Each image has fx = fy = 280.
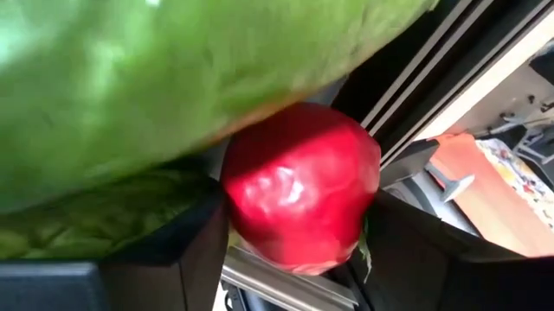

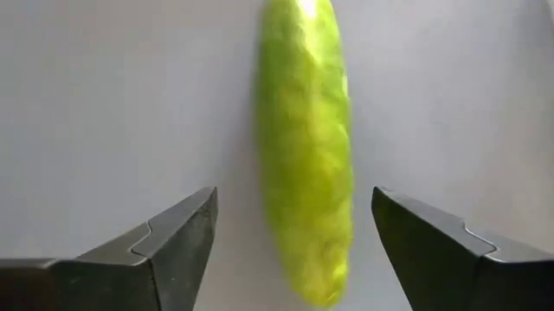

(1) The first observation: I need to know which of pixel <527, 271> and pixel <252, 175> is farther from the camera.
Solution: Pixel <252, 175>.
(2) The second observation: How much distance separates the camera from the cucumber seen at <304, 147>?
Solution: Roughly 4.8 inches.
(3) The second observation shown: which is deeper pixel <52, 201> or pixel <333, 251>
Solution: Pixel <52, 201>.
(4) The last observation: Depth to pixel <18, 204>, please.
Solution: Roughly 6.4 inches.
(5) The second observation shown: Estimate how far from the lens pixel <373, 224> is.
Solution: Roughly 6.1 inches.
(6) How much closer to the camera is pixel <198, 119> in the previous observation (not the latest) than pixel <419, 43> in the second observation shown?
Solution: 3.7 inches.
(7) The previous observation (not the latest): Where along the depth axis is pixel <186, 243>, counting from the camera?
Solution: Roughly 2.6 inches.
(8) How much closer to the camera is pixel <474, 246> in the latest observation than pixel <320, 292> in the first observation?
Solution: 3.5 inches.
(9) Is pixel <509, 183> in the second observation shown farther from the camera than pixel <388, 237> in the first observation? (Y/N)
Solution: Y.
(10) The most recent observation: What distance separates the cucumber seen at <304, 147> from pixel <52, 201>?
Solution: Roughly 6.0 inches.
